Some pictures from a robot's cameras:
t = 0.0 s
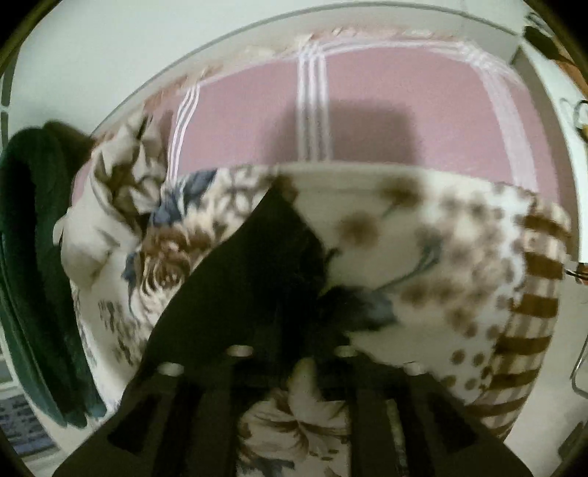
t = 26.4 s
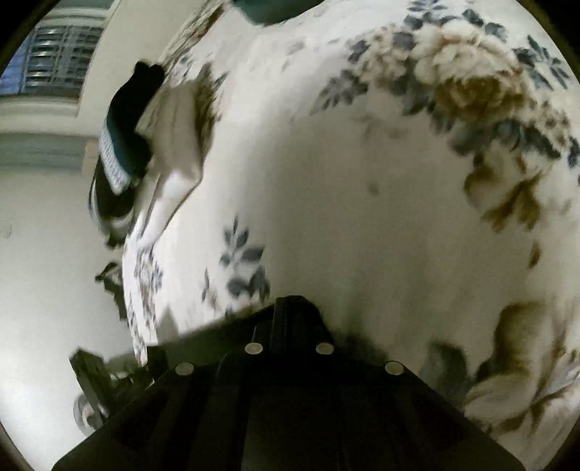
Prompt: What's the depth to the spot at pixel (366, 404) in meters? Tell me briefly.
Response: Looks like 0.059 m.

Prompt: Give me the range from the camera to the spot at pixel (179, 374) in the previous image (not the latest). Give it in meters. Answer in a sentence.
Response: It's 0.061 m away.

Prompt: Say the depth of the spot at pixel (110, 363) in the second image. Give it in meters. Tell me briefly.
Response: Roughly 1.171 m.

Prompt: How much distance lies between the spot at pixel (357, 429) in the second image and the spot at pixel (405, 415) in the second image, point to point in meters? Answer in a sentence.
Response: I get 0.016 m.

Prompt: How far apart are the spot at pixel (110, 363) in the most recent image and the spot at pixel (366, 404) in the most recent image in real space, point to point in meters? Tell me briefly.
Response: Straight line: 1.980 m.

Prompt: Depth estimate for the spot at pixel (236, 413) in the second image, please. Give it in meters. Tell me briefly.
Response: Depth: 0.057 m.

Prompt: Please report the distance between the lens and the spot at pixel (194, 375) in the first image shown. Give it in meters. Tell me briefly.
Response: About 0.063 m.

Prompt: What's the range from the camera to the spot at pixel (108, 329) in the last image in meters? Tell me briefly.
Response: 1.292 m, roughly.

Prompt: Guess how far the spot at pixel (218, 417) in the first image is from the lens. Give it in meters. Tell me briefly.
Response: About 0.048 m from the camera.

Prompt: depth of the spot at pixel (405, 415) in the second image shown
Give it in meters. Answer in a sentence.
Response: I'd estimate 0.051 m.

